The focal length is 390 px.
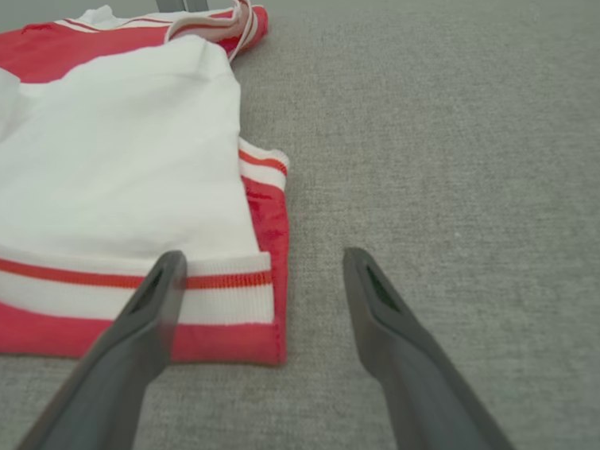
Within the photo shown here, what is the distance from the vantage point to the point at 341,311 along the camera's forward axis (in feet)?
0.38

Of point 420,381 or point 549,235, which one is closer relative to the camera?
point 420,381

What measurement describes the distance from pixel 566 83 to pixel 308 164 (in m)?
0.13

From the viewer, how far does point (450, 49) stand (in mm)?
215

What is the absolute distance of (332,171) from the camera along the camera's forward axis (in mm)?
153

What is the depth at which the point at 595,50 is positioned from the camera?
21.0cm

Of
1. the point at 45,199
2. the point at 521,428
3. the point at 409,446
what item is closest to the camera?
the point at 409,446

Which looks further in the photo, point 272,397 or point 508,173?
point 508,173

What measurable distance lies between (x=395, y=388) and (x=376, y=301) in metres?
0.02

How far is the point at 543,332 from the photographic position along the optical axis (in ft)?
0.36

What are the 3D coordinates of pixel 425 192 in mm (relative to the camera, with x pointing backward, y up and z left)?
(-145, 11, -44)

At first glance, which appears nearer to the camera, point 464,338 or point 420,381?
point 420,381

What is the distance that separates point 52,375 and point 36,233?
43 mm

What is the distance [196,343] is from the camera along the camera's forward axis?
103 millimetres

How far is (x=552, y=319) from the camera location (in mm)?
114

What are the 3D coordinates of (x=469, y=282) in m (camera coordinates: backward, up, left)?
(-0.121, -0.017, -0.049)

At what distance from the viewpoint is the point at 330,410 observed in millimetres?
99

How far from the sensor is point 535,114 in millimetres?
173

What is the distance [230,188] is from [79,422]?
77 mm

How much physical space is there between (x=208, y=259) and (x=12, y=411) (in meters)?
0.07

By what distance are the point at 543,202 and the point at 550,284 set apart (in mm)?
33

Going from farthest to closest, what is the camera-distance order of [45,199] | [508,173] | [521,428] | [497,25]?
[497,25] → [508,173] → [45,199] → [521,428]

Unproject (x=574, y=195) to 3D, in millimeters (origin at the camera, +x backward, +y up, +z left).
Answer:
(-142, 10, -91)
